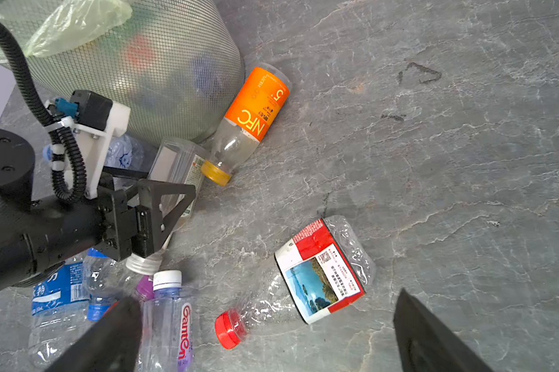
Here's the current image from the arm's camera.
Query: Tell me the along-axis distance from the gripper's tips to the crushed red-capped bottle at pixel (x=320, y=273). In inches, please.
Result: 5.7
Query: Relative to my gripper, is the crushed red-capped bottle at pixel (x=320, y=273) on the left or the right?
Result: right
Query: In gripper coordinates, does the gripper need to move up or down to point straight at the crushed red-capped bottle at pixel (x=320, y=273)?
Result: down
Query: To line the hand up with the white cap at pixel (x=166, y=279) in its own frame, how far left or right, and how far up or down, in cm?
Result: left 11.3, then down 19.8
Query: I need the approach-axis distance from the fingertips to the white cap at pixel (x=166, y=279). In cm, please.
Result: 18.1
